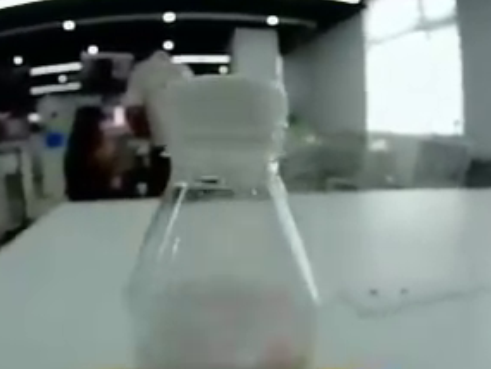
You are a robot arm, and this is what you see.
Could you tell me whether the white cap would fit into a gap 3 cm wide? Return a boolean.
True
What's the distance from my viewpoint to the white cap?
Roughly 8.9 cm
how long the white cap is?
Roughly 3.2 cm
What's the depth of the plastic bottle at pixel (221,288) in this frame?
Roughly 8.6 cm
